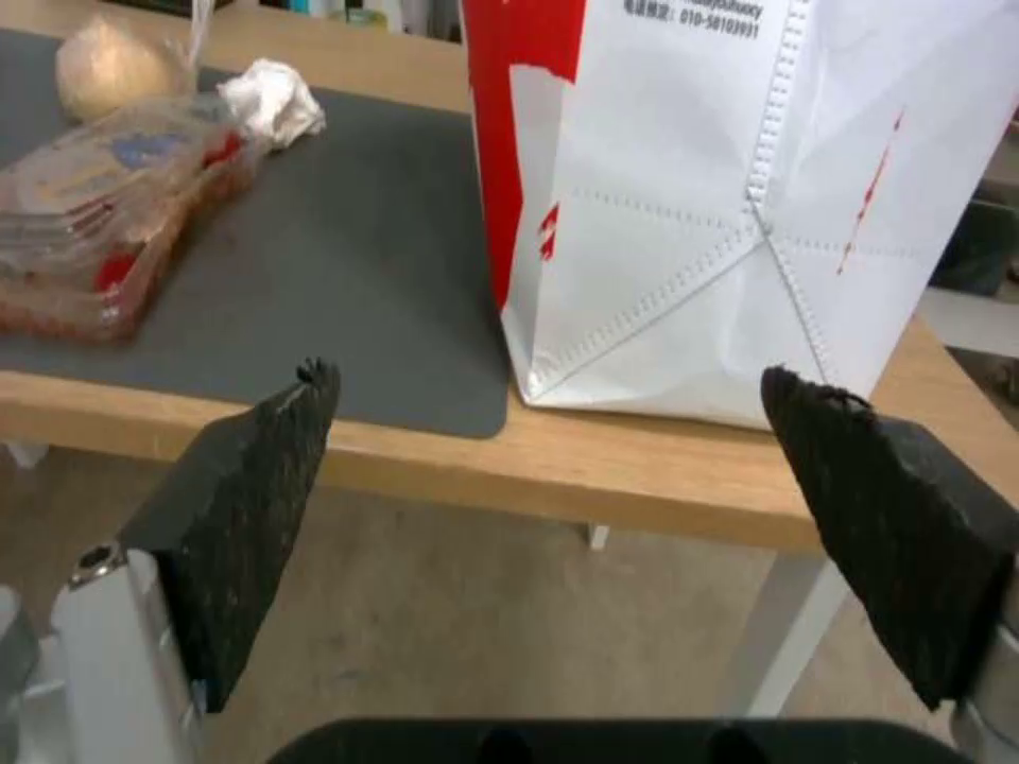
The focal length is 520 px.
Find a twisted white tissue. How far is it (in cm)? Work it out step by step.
Pixel: (271, 99)
Opposite edges: (244, 124), (306, 84)
Span in the image = √((306 - 244)² + (124 - 84)²) = 74 px
Real span ≈ 6.7 cm
Distance = focal length · real span / span in the image = 520 · 6.7 / 74 = 47.1 cm
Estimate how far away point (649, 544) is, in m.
1.221
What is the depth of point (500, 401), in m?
0.296
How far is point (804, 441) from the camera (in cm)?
11.1
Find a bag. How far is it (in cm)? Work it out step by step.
Pixel: (727, 184)
Opposite edges: (485, 213), (961, 213)
Span in the image = 961 - 485 = 476 px
Real span ≈ 23.5 cm
Distance = focal length · real span / span in the image = 520 · 23.5 / 476 = 25.7 cm
